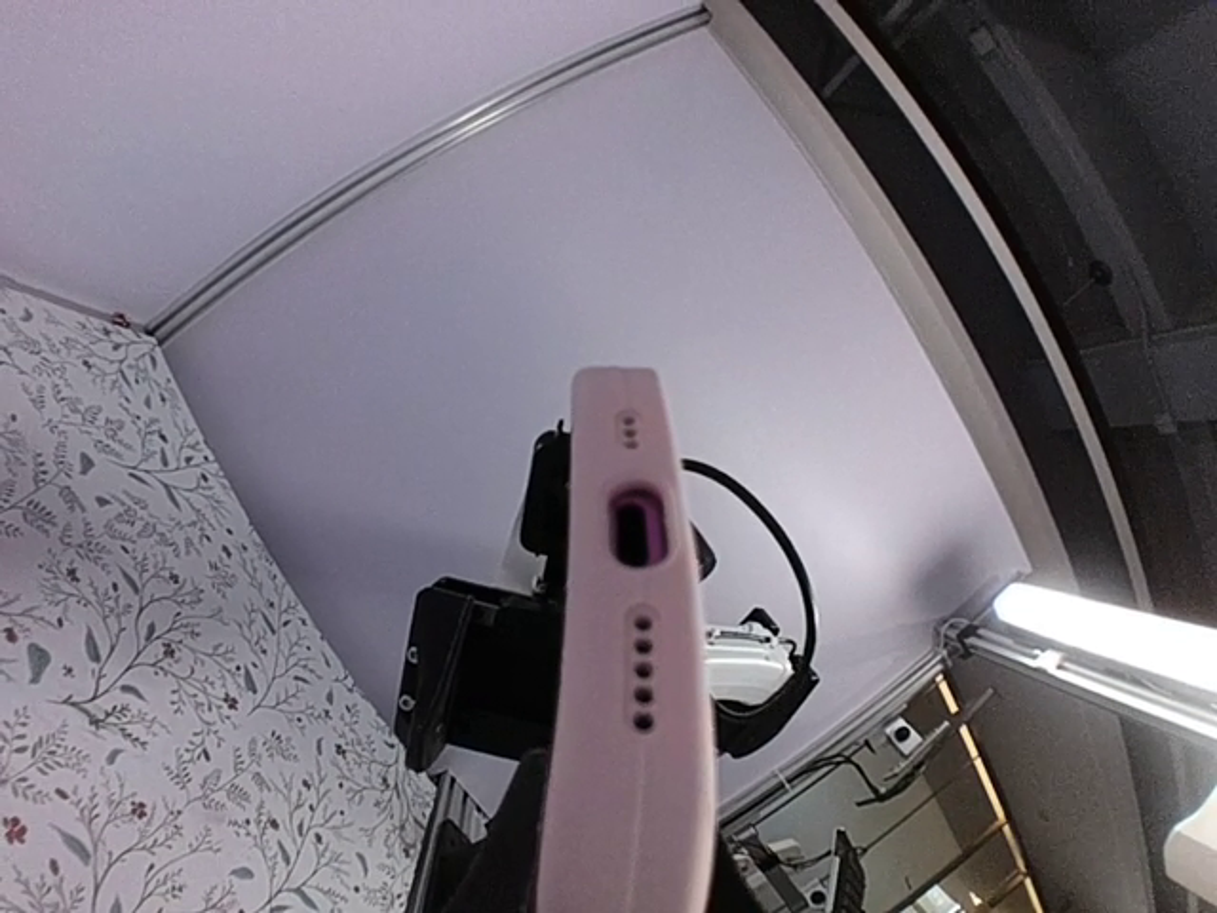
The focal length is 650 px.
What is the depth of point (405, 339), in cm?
80.7
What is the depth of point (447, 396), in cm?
81.2
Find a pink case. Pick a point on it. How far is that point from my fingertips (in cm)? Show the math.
Where the fingertips would meet: pixel (604, 775), depth ≈ 9.4 cm
Pink case: pixel (632, 797), depth ≈ 5.3 cm
Forward = object depth - fingertip depth = 5.3 - 9.4 = -4.1 cm
Right of the fingertips ≈ 0.2 cm
Down from the fingertips ≈ -2.0 cm
Straight-line distance = √(forward² + right² + down²) = √((-4.1)² + 0.2² + (-2.0)²) = 4.6 cm
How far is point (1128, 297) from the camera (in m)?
1.764
